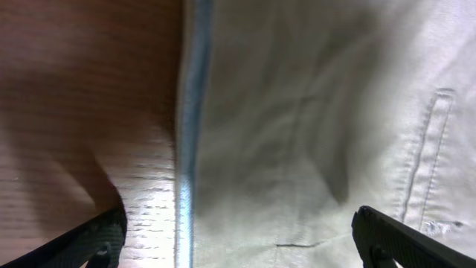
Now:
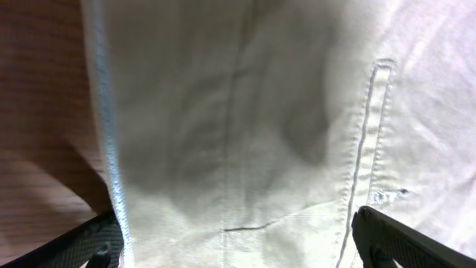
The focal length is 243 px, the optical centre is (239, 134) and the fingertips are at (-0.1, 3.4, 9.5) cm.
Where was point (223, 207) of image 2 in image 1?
[278, 223]
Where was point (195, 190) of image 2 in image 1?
[254, 205]
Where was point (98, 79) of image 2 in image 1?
[184, 98]
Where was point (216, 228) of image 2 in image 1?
[268, 243]
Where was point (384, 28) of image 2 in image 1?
[449, 60]
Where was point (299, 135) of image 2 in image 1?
[351, 159]
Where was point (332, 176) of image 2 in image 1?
[382, 201]
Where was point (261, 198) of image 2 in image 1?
[313, 217]
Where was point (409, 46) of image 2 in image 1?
[472, 77]
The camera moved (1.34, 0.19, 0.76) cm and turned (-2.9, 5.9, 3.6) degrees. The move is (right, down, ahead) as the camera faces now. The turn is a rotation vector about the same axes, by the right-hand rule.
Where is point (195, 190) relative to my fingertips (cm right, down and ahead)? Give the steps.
Match in image 1: (254, 205)
Lens distortion: small
Without the rotation = (254, 205) rotated by (2.9, -5.9, -3.6) degrees = (233, 191)
Parallax in x = 233 − 195 = 38 px
Pixels from centre = 233 − 239 = -6 px
Depth = (focal length × move right − pixels from centre × move ahead) ÷ parallax = (243 × 1.34 − (-6) × 0.76) ÷ 38 = (325.62 − (-4.56)) ÷ 38 = 330.18 ÷ 38 = 8.7 cm
Right of the camera = (x − centre x) × depth ÷ focal length = (195 − 239) × 8.7 ÷ 243 = -1.6 cm
Down from the camera = (y − centre y) × depth ÷ focal length = (190 − 134) × 8.7 ÷ 243 = 2.0 cm
Offset = (right, down, depth) − fingertips = (-1.6, 2.0, 8.7) − (-0.1, 3.4, 9.5) = (-1.5, -1.4, -0.8) cm
Would the fingertips close on that exact spot? maybe
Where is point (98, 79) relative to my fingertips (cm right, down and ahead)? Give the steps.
Match in image 1: (184, 98)
Lens distortion: small
Without the rotation = (184, 98) rotated by (2.9, -5.9, -3.6) degrees = (154, 89)
Parallax in x = 154 − 98 = 56 px
Pixels from centre = 154 − 239 = -85 px
Depth = (focal length × move right − pixels from centre × move ahead) ÷ parallax = (243 × 1.34 − (-85) × 0.76) ÷ 56 = (325.62 − (-64.6)) ÷ 56 = 390.22 ÷ 56 = 7.0 cm
Right of the camera = (x − centre x) × depth ÷ focal length = (98 − 239) × 7.0 ÷ 243 = -4.1 cm
Down from the camera = (y − centre y) × depth ÷ focal length = (79 − 134) × 7.0 ÷ 243 = -1.6 cm
Offset = (right, down, depth) − fingertips = (-4.1, -1.6, 7.0) − (-0.1, 3.4, 9.5) = (-4.0, -5.0, -2.5) cm
Would the fingertips close on that exact spot? no
